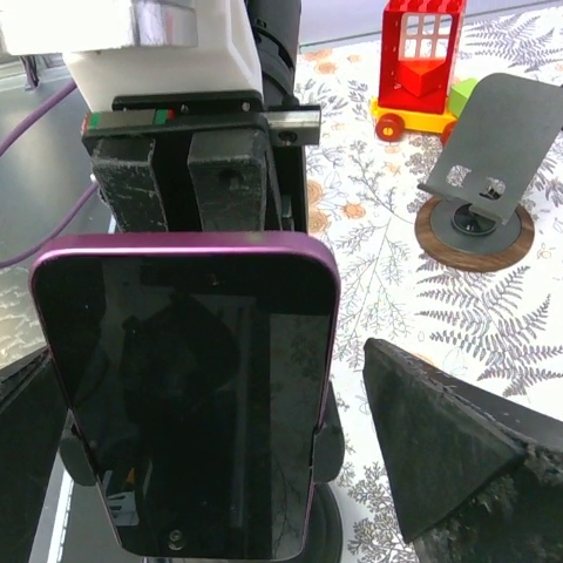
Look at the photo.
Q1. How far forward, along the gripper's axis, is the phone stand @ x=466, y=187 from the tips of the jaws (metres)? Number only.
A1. 0.222

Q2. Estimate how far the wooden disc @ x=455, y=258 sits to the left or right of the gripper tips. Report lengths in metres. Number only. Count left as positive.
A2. -0.194

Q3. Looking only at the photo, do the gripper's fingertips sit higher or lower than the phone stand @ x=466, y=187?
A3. lower

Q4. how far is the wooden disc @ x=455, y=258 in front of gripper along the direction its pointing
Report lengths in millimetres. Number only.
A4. 203

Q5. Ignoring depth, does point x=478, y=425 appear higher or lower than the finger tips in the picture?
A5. lower

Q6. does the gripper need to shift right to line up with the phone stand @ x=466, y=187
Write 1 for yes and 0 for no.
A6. 1

